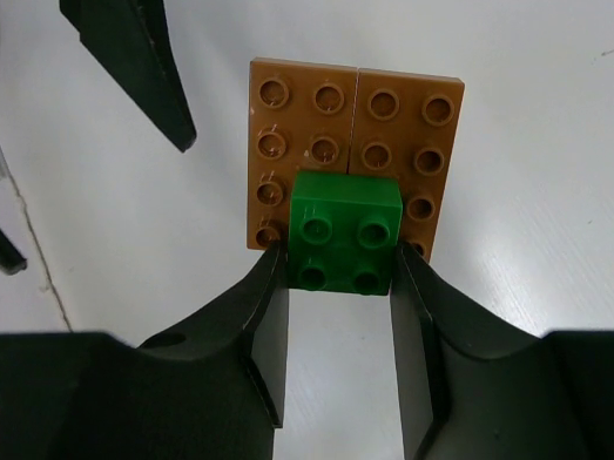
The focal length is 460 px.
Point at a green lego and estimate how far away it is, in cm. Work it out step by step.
Position in the image: (345, 216)
Opposite edges: (339, 292), (349, 175)
Size in pixels = √((349 - 339)² + (292 - 175)²) = 117 px
Physical size ≈ 3.5 cm
Depth = focal length · physical size / size in pixels = 460 · 3.5 / 117 = 13.8 cm
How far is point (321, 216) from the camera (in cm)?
12.4
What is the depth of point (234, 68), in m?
0.435
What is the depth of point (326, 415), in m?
0.382
